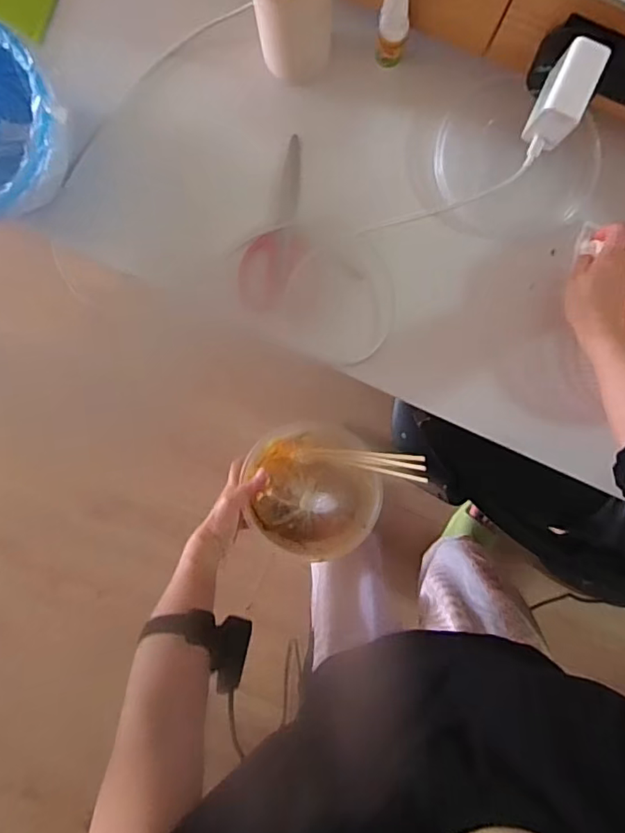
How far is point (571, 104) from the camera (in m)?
0.444
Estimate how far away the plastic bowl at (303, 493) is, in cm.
69.1
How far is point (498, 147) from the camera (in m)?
0.574
